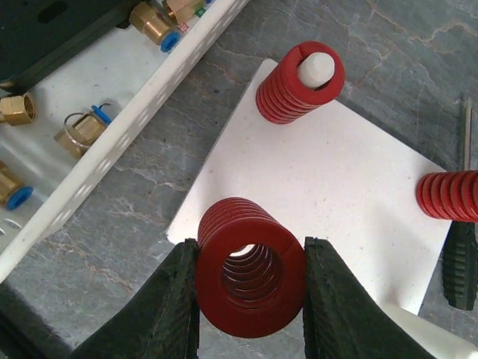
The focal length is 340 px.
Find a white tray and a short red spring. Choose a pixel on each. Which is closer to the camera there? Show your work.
White tray: at (335, 180), depth ≈ 20.8 cm
Short red spring: at (463, 195), depth ≈ 18.5 cm
Depths: 18.5 < 20.8
Answer: short red spring
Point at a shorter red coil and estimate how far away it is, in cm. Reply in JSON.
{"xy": [249, 294], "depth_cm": 9.6}
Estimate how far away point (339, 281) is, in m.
0.07
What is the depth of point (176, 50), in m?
0.12
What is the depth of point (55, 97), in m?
0.19
